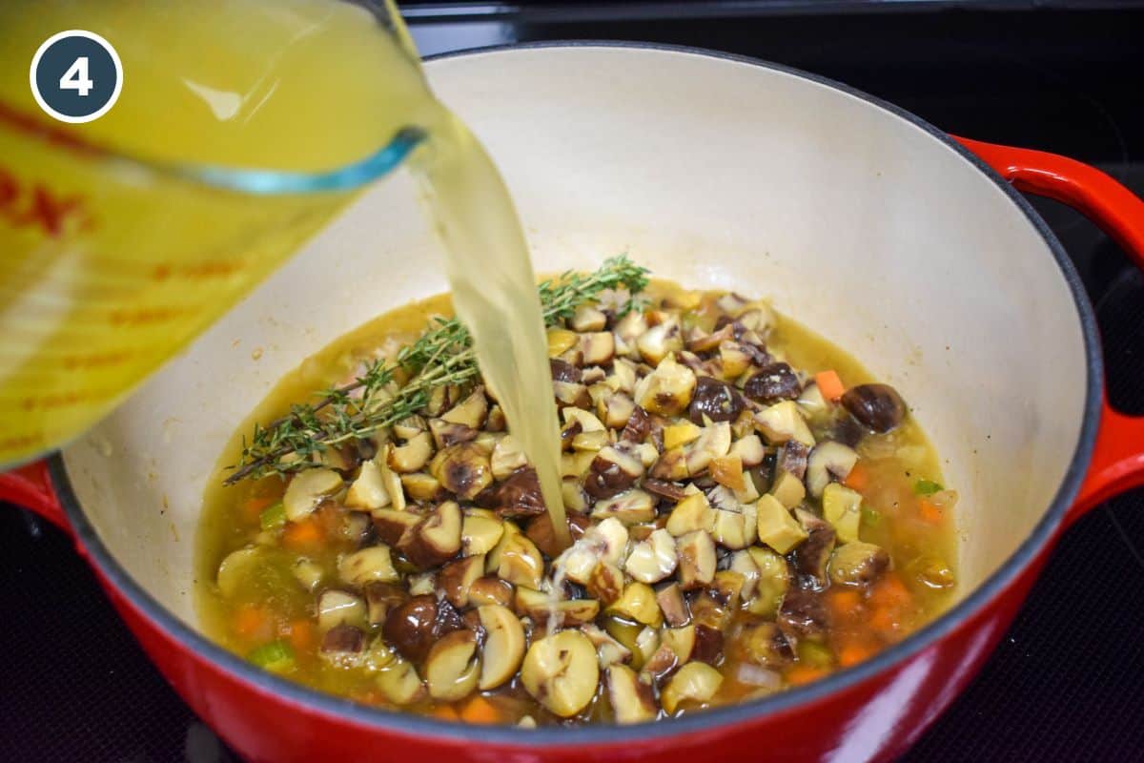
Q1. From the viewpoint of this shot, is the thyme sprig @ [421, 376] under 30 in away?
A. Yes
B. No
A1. A. Yes

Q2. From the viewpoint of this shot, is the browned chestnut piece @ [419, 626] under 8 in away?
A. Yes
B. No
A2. B. No

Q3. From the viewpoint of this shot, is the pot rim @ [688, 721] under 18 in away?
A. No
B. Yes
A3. B. Yes

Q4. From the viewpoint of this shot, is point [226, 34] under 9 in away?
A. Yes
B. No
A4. B. No

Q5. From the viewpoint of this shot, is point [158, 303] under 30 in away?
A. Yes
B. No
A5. A. Yes

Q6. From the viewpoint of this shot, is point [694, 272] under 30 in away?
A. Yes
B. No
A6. A. Yes

